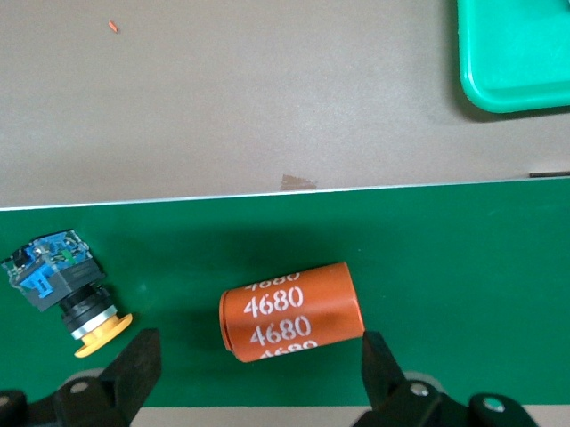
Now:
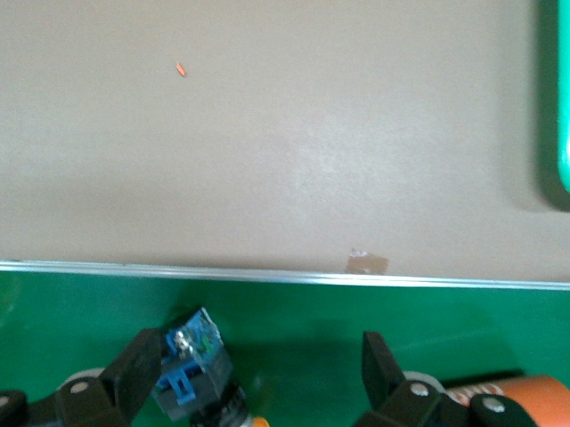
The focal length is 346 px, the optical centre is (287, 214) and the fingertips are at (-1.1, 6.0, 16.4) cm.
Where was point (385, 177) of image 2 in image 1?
[307, 106]
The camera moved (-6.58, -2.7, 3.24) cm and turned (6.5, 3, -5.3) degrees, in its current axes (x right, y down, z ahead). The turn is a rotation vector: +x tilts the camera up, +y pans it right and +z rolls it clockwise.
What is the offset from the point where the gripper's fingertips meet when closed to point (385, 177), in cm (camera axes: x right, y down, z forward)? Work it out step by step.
Same point in image 1: (307, 106)
Lens distortion: small
With the camera's turn undone = (307, 106) rotated by (-6.5, -3, 5.3) degrees = (296, 149)
Shift in x = 296 − 385 = -89 px
Pixels from centre = 296 − 287 = 9 px
Depth = (focal length × move right − pixels from centre × move ahead) / shift = (346 × (-6.58) − 9 × 3.24) / (-89) = (-2276.68 − 29.16) / (-89) = -2305.84 / (-89) = 25.9 cm
Right of the camera = (x − centre x) × depth / focal length = (385 − 287) × 25.9 / 346 = 7.3 cm
Down from the camera = (y − centre y) × depth / focal length = (177 − 214) × 25.9 / 346 = -2.8 cm
From the fingertips = (right, down, depth) − fingertips = (7.3, -2.8, 25.9) − (-1.1, 6.0, 16.4) = (8.4, -8.8, 9.5) cm
Between the fingers? no
